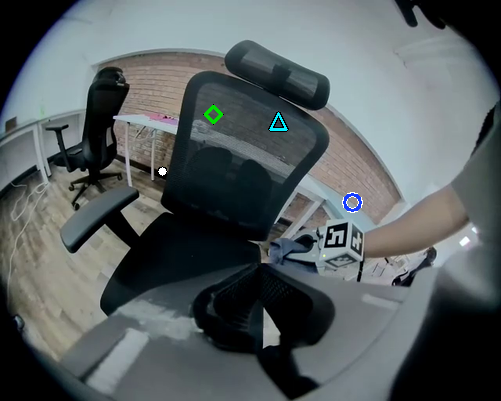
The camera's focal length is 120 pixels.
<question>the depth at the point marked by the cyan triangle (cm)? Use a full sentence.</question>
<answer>In this image, the depth of the point marked by the cyan triangle is roughly 31.9 centimetres.</answer>
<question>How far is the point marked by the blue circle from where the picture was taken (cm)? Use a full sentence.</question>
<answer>From the lens, the point marked by the blue circle is about 135.8 centimetres away.</answer>
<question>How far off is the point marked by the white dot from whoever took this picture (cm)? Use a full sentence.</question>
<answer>Measured from the camera, the point marked by the white dot is 118.1 centimetres away.</answer>
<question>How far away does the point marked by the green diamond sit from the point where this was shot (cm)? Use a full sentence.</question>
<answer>The point marked by the green diamond sits 29.6 centimetres from the camera.</answer>
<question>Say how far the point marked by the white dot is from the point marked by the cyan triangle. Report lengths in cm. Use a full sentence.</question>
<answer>The distance from the point marked by the white dot to the point marked by the cyan triangle is 147.6 centimetres.</answer>
